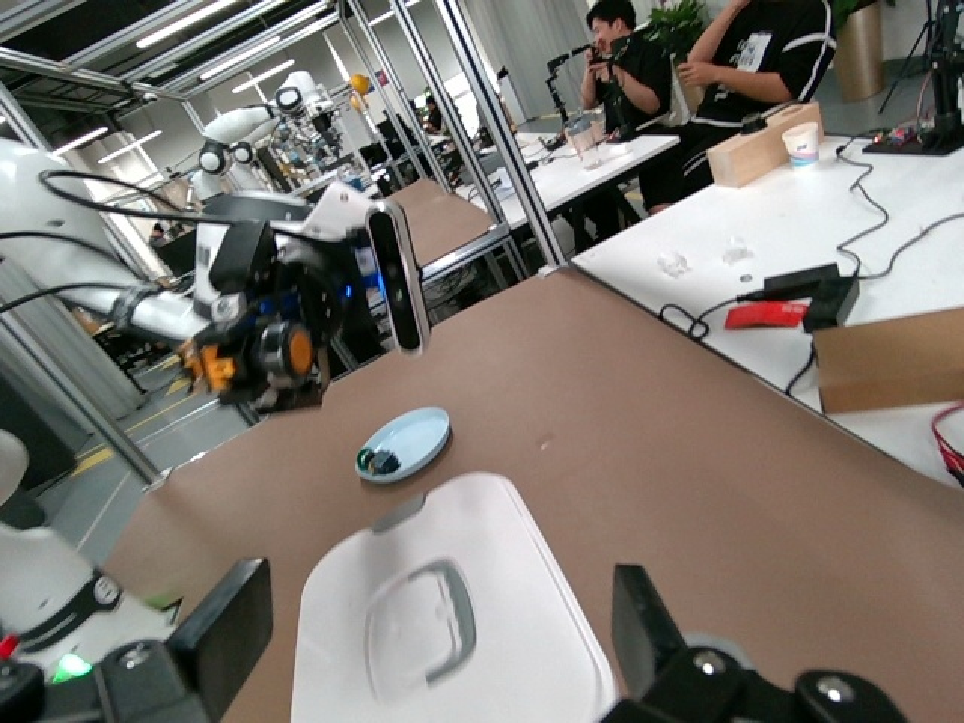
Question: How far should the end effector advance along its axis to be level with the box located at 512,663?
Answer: The forward offset of the box located at 512,663 from the gripper's fingertips along the gripper's pointing direction is 21.4 cm.

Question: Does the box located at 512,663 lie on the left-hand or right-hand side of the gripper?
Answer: To reach the box located at 512,663, the hand has to go right.

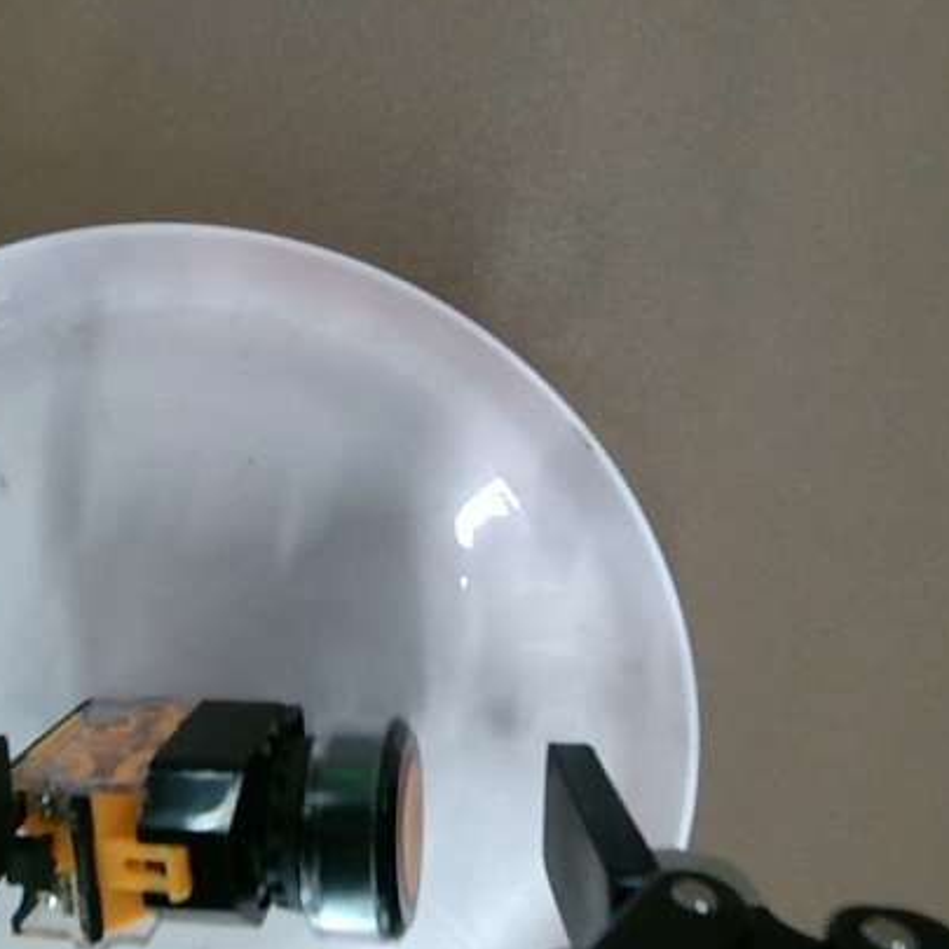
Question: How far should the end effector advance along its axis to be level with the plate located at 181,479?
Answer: The forward offset of the plate located at 181,479 from the gripper's fingertips along the gripper's pointing direction is 1.4 cm.

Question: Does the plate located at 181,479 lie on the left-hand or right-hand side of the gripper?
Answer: To reach the plate located at 181,479, the hand has to go left.

